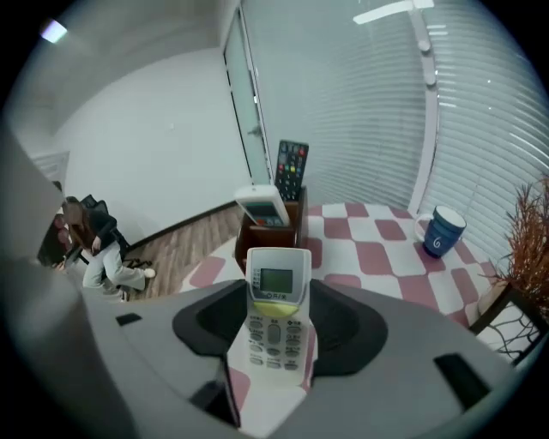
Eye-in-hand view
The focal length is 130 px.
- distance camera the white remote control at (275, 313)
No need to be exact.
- The depth is 8 cm.
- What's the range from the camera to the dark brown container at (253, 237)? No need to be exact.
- The camera is 23 cm from the dark brown container at (253, 237).
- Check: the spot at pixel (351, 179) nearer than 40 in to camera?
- yes
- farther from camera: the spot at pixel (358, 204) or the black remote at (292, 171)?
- The spot at pixel (358, 204) is the farther one.
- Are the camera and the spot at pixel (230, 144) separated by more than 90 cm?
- yes
